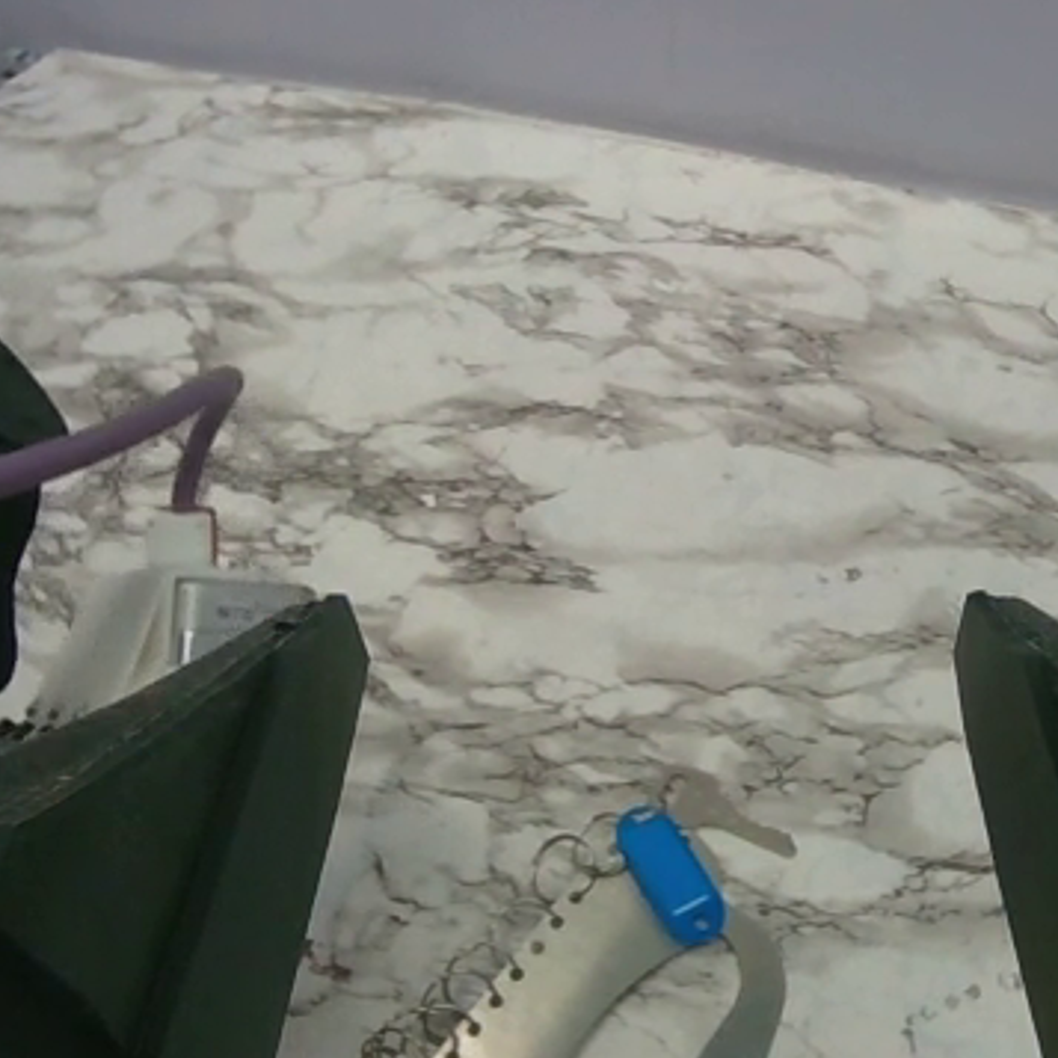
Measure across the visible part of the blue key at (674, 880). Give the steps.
Actual size ~ 4.8 cm
Endpoints: (631, 810), (710, 939)
Size in pixels = sqrt((710 - 631)**2 + (939 - 810)**2) = 151 px
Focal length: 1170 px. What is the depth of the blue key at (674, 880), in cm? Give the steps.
Depth = focal length * actual size / size in pixels = 1170 * 4.8 / 151 = 37.2 cm
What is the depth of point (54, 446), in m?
0.25
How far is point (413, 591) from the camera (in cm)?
47.0
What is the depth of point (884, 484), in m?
0.51
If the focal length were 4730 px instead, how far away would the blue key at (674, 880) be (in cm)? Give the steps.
Depth = focal length * actual size / size in pixels = 4730 * 4.8 / 151 = 150.4 cm
